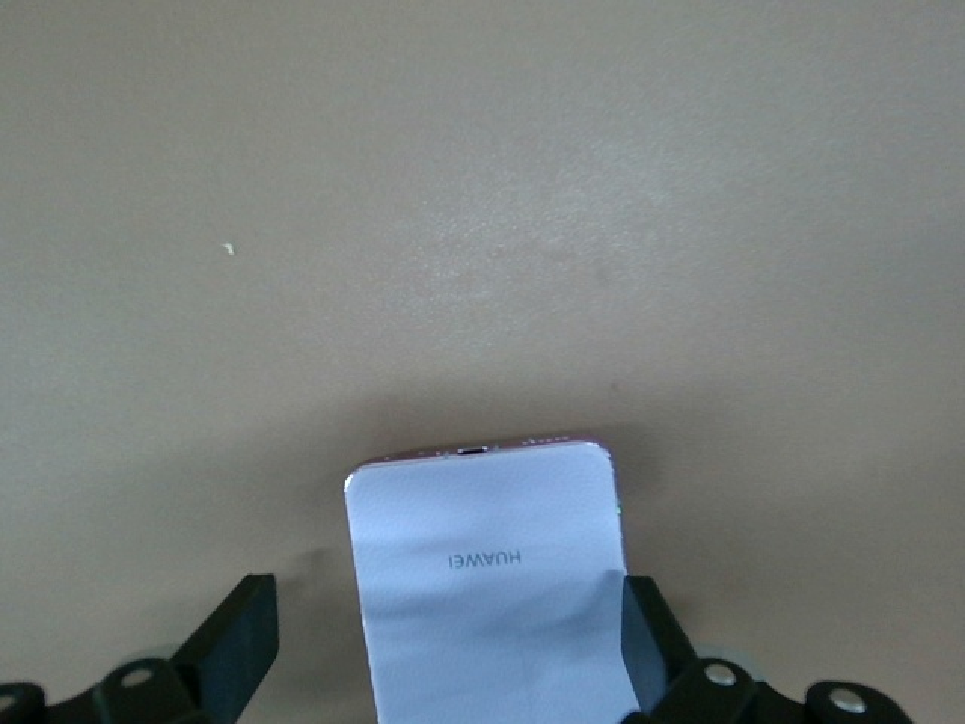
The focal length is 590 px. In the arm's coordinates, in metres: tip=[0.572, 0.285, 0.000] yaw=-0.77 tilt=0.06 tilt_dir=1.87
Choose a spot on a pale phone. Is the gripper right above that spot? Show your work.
Pale phone: pixel (490, 581)
Going straight down, the gripper lands at: (450, 589)
Error right in the image ≈ 0.012 m
Error up in the image ≈ 0.005 m
Image right, in the arm's axes = (cos(yaw), sin(yaw)) = (cos(-0.77), sin(-0.77)) = (0.718, -0.696)
Image up, in the arm's axes = (-sin(yaw), cos(yaw)) = (0.696, 0.718)
Move = error right · image right + error up · image up = 0.012 · (0.718, -0.696) + 0.005 · (0.696, 0.718) = (0.012, -0.005) m
Goal = tip + move = (0.572, 0.285) + (0.012, -0.005) = (0.584, 0.280) m
Distance to move = √(0.012² + (-0.005)²) = 0.013 m
Lined up (within 0.02 m)? 0.013 < 0.02, so yes
